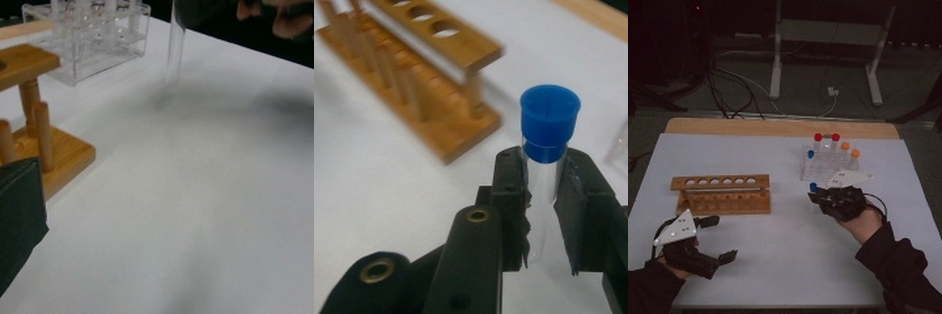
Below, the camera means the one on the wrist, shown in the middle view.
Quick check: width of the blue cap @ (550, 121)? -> About 1.3 centimeters, judging by the image.
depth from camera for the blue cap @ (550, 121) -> Around 6.5 centimeters.
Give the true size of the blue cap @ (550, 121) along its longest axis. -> It's about 2.0 centimeters long.
